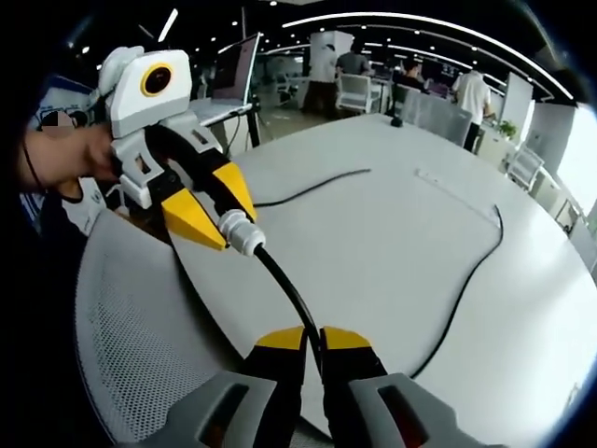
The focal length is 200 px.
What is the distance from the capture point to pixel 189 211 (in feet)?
0.341

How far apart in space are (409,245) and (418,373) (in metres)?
0.212

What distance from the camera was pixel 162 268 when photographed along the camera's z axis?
26.3 centimetres

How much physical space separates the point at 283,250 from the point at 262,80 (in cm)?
521.8

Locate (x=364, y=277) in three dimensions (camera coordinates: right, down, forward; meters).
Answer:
(0.084, 0.066, 0.275)

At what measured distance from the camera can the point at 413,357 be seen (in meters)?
0.188

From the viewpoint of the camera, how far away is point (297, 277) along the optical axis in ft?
0.910

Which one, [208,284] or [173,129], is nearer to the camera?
[173,129]

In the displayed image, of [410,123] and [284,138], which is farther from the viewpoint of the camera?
[410,123]

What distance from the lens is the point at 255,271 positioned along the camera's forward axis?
0.934 ft

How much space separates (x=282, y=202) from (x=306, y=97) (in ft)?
11.908

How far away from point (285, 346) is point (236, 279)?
219 mm

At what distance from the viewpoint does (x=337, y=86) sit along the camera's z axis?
2539 mm

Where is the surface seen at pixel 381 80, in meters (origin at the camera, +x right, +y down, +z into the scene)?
(1.288, -2.588, 2.460)

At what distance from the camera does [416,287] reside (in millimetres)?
257

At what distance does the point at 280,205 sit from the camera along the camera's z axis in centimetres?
38.5

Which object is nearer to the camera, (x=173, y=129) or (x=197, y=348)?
(x=173, y=129)
